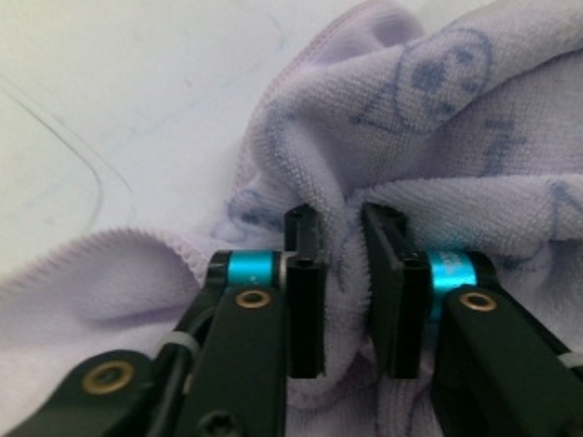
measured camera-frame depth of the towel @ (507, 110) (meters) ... 0.09
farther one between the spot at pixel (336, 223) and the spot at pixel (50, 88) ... spot at pixel (50, 88)
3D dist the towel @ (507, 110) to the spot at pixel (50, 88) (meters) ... 0.18
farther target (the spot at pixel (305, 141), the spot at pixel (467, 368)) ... spot at pixel (305, 141)
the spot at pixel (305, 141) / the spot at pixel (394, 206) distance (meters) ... 0.03
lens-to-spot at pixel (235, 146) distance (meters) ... 0.16
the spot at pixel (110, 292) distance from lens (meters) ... 0.11
